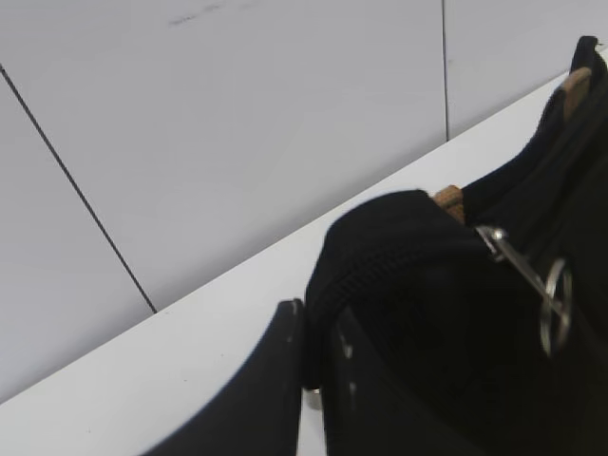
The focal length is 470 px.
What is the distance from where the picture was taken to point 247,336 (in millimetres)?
395

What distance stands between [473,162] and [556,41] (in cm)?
25.9

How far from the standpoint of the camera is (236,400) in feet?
0.236

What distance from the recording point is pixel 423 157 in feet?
1.808

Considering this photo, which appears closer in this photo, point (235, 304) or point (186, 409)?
point (186, 409)

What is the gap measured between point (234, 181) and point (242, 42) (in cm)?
12.6

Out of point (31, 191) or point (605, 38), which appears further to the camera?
point (605, 38)

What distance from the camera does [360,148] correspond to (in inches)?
20.49

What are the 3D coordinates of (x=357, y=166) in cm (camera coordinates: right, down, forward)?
(6.1, -5.2, 53.0)

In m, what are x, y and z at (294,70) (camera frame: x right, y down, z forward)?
(-0.008, -0.130, 0.432)

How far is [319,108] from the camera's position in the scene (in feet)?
1.529

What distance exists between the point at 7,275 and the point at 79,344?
0.097 metres

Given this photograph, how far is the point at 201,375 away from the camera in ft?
1.228

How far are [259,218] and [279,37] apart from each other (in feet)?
0.583

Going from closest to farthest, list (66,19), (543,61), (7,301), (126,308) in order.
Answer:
(66,19), (7,301), (126,308), (543,61)

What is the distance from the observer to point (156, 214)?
41.5 cm

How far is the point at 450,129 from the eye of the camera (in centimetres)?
59.2

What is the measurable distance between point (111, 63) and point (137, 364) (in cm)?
24.3

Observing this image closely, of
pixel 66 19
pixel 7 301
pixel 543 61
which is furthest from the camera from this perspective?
pixel 543 61

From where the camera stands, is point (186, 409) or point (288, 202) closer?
point (186, 409)

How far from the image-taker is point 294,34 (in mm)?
416

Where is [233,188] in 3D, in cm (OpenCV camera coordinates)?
(-6.8, -2.3, 44.9)

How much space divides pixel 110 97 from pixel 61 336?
8.49 inches
